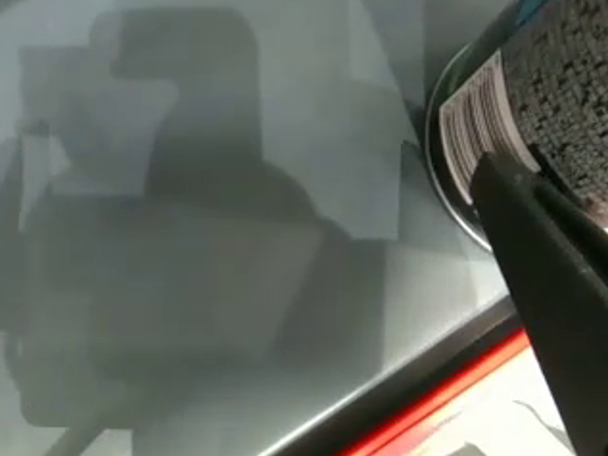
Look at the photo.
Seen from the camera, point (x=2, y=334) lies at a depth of one hundred fifty-four millimetres.
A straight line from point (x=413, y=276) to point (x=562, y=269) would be sixty-four millimetres long.
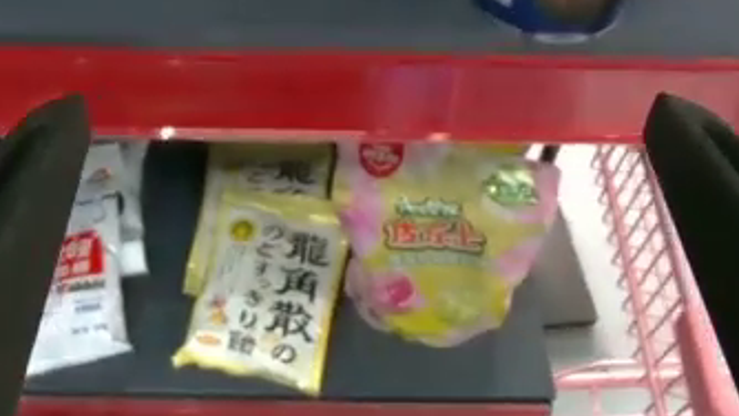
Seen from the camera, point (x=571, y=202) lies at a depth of one thousand four hundred eighty-five millimetres.
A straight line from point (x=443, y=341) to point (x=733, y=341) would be six hundred twenty-eight millimetres long.
